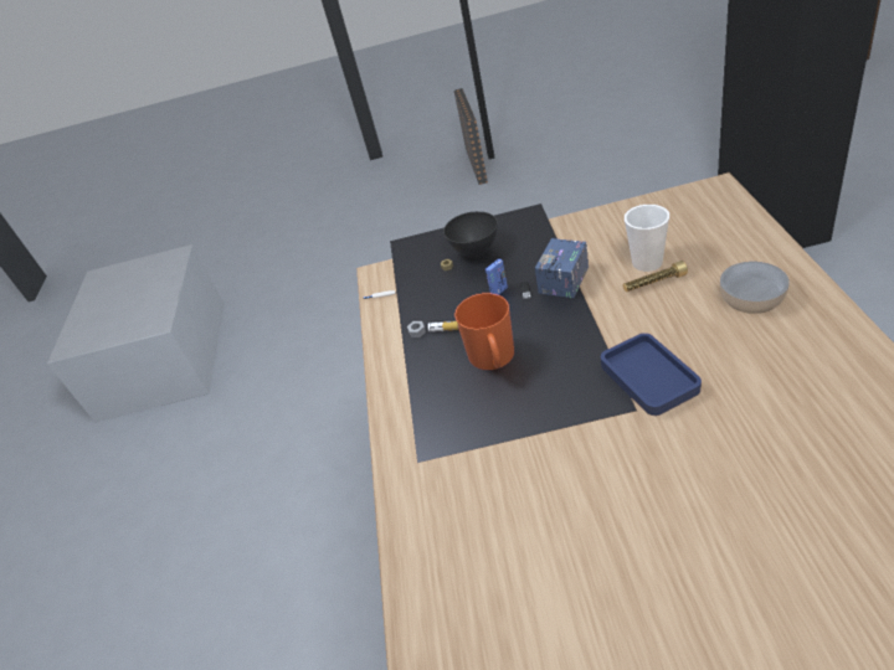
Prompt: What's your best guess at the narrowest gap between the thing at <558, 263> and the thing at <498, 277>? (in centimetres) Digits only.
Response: 6

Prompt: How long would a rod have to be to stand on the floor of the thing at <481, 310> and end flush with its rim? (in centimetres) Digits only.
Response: 8

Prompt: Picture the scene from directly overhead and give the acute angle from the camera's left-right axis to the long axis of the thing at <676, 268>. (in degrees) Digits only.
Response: 15

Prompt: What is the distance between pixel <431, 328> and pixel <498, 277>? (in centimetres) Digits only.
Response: 14

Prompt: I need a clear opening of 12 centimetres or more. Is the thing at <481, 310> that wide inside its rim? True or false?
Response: False

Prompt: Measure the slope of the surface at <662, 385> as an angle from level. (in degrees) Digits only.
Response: 0

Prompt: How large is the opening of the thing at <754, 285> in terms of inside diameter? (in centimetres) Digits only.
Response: 9

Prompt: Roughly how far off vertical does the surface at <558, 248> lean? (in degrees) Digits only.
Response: 90

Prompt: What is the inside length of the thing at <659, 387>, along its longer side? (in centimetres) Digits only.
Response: 12

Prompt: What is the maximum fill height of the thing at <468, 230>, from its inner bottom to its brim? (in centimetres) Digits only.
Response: 5

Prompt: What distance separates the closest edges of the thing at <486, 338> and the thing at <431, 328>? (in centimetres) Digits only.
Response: 4

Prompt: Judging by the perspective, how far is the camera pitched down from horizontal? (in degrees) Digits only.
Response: 41

